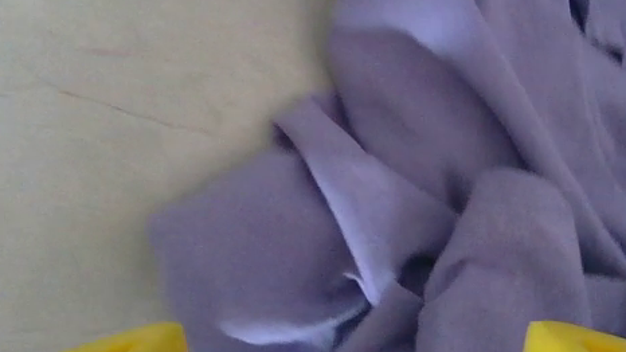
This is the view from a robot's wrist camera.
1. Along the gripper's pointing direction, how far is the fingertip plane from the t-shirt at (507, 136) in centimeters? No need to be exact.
11cm.
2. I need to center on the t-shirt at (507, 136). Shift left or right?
Right.
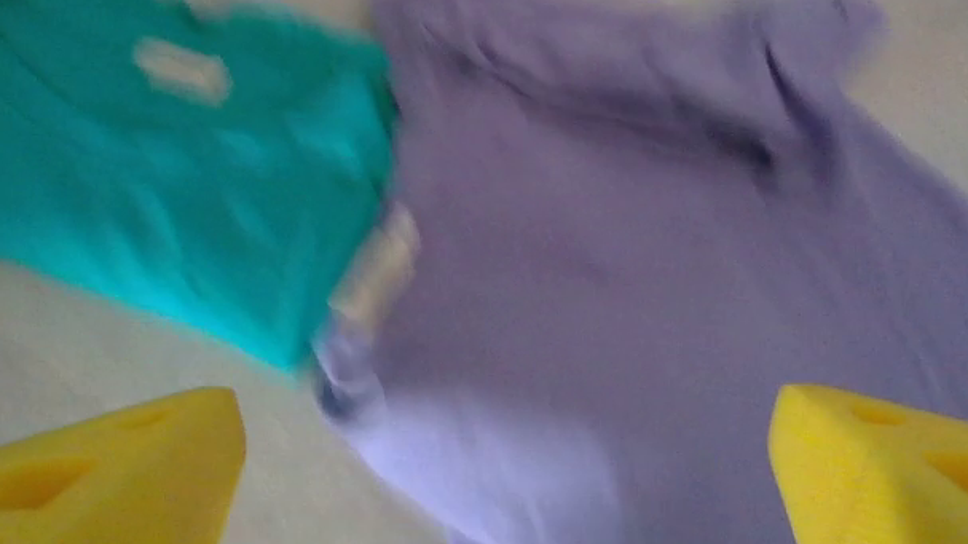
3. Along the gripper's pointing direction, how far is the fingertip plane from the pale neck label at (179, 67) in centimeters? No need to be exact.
22cm.
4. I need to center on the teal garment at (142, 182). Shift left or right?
Left.
